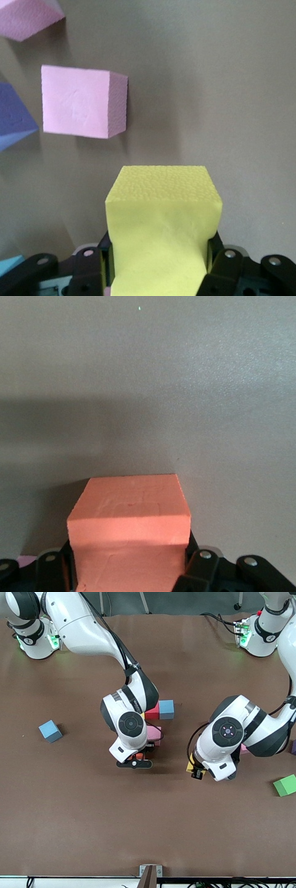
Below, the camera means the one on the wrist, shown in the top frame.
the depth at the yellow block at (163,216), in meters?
Approx. 0.125 m
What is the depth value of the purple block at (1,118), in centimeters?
Approx. 23.9 cm
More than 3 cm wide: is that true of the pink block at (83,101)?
Yes
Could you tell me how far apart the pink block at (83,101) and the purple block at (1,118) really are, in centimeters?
Approx. 9.6 cm
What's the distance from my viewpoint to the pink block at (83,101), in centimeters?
Approx. 21.5 cm
